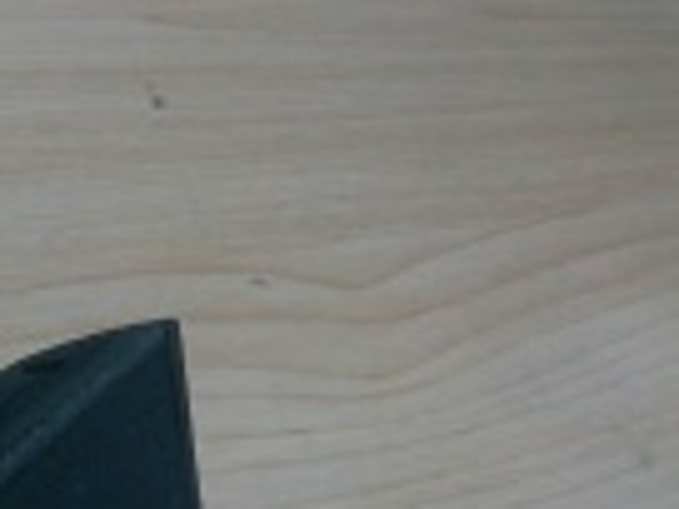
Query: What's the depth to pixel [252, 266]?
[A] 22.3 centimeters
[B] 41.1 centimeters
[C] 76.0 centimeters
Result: [A] 22.3 centimeters
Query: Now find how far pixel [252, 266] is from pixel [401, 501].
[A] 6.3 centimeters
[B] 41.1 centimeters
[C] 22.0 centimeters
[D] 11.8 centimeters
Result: [A] 6.3 centimeters
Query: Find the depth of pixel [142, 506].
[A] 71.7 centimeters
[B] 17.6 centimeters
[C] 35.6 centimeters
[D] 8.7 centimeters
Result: [D] 8.7 centimeters
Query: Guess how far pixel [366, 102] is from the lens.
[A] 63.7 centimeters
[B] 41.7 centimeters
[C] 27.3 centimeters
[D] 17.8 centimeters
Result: [C] 27.3 centimeters
